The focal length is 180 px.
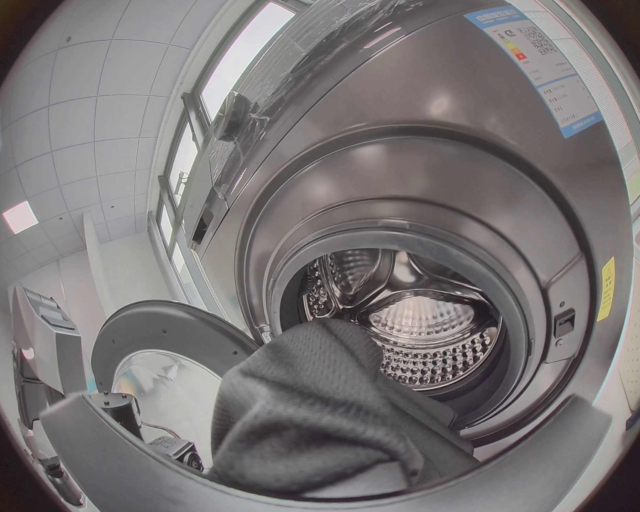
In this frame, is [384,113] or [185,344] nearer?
[384,113]

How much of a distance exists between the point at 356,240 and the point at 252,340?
0.267 metres

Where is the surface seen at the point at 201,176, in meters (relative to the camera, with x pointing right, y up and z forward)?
(-0.195, 0.132, 0.247)

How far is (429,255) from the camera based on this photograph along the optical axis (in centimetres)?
11.9

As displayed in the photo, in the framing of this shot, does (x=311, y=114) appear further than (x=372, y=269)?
No

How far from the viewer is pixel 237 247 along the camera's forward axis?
25.0cm

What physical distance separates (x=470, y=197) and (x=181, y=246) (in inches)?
116.23

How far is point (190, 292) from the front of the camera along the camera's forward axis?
8.766ft

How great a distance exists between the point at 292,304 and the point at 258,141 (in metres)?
0.223

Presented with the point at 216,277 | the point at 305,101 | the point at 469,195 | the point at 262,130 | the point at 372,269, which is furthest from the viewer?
the point at 372,269

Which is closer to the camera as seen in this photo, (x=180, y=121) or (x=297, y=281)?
(x=297, y=281)

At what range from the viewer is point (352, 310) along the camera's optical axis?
1.773 feet

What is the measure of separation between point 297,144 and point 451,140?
4.82 inches

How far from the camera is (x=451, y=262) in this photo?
11.2 centimetres

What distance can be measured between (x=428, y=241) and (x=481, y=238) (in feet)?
0.130

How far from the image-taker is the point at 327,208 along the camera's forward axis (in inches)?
6.24

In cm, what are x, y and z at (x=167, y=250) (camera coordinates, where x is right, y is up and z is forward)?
(-295.5, 11.0, 280.6)

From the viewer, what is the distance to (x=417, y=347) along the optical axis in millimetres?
433

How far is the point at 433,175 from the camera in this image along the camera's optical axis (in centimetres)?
10.3

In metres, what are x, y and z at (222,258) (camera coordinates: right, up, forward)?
(-0.168, -0.004, 0.285)

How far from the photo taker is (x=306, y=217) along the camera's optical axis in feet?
0.573

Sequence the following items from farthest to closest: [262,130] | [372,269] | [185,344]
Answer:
1. [372,269]
2. [185,344]
3. [262,130]
